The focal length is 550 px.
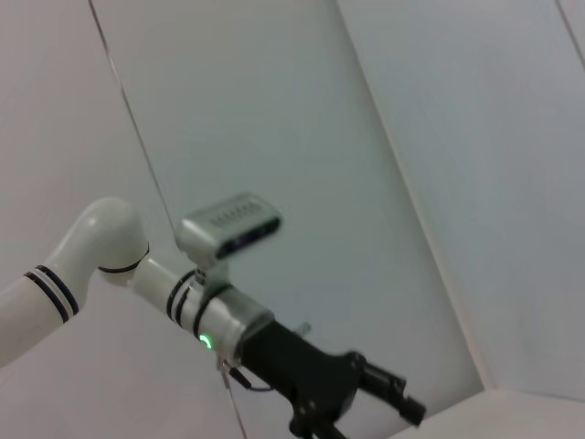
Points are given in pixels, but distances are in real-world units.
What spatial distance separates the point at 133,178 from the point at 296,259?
0.272m

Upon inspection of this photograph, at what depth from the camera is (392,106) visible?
2.989 ft

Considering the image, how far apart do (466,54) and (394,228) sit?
304mm

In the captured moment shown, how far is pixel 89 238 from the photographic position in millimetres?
501

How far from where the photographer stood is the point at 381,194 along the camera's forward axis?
920 millimetres

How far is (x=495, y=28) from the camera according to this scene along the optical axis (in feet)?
2.193

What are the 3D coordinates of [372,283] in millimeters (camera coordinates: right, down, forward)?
(119, 102, 893)

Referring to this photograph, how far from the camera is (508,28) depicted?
2.136 ft

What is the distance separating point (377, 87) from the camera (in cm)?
93.6

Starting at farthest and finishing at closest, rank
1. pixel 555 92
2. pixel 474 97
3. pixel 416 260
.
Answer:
pixel 416 260, pixel 474 97, pixel 555 92

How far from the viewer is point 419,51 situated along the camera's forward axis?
811mm

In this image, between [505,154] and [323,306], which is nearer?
[505,154]

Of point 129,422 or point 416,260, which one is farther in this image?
point 416,260

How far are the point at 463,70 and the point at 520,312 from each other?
1.103 ft

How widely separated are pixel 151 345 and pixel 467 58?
1.898 ft

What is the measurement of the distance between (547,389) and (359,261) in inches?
12.55

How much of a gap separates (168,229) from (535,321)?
0.525m

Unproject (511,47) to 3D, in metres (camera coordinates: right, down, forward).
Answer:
(0.249, -0.204, 0.655)

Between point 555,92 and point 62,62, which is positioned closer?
point 555,92

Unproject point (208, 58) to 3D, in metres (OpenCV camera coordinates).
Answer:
(-0.140, -0.254, 0.867)

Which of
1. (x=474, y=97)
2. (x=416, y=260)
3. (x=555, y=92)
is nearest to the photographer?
(x=555, y=92)

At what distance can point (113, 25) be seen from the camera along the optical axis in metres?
0.828

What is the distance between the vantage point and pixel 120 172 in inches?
31.81
